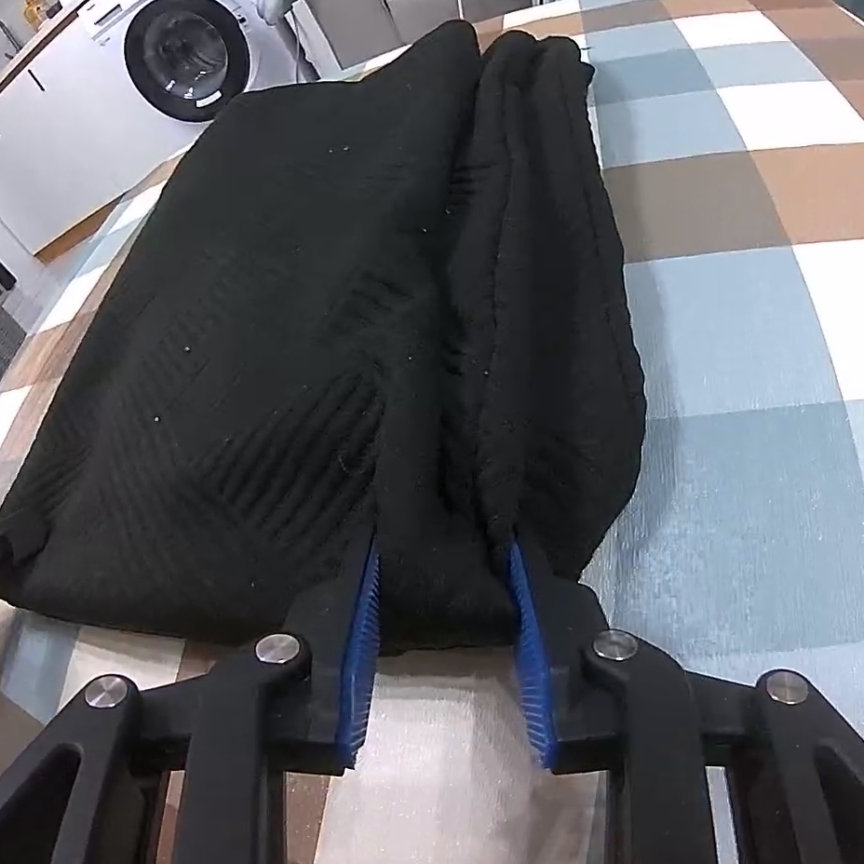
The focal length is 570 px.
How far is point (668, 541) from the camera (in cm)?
15.1
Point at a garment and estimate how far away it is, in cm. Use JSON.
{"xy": [279, 317], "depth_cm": 22.9}
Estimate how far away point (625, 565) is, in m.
0.152
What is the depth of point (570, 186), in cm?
22.3
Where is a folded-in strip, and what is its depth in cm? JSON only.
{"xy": [540, 243], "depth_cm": 20.1}
